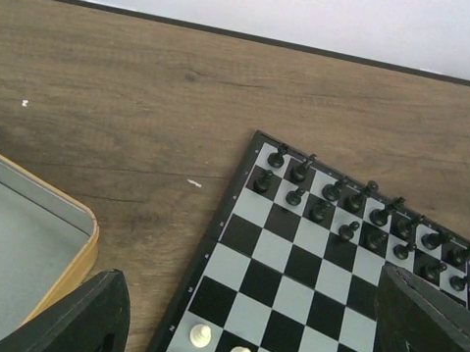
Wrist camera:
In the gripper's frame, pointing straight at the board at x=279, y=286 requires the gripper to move down.
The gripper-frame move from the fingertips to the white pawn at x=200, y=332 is 3.9 cm to the left, 17.3 cm down and 13.3 cm forward.
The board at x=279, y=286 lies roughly 25.0 cm from the fingertips.
